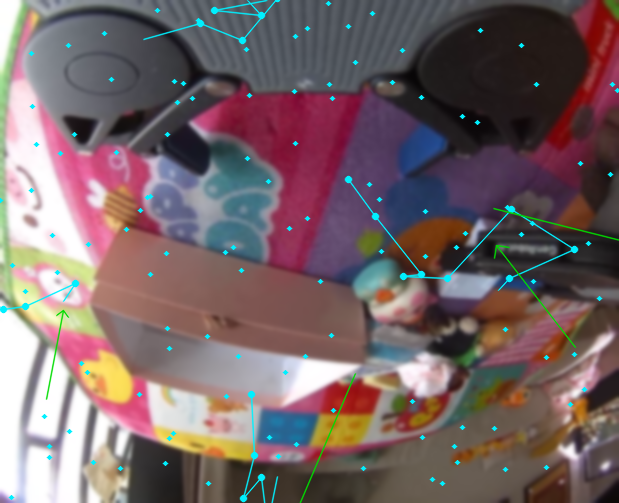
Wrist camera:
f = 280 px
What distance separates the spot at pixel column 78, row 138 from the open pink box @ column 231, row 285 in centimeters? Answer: 13.8 cm
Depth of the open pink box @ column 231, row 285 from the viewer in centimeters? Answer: 18.8 cm
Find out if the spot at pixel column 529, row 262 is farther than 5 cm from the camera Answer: yes
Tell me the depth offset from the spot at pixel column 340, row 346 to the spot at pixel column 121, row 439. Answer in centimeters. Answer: 210.0 cm
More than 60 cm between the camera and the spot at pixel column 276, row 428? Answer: no
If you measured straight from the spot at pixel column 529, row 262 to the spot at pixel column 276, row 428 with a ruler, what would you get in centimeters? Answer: 47.4 cm
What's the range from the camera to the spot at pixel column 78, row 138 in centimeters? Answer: 6.8 cm
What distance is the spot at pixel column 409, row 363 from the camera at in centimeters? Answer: 26.4 cm
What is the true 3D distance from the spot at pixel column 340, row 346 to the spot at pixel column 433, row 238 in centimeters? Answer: 10.1 cm
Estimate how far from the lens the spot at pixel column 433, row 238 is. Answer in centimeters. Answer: 19.4 cm
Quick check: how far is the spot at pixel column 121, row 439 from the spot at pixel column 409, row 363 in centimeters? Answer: 380.2 cm
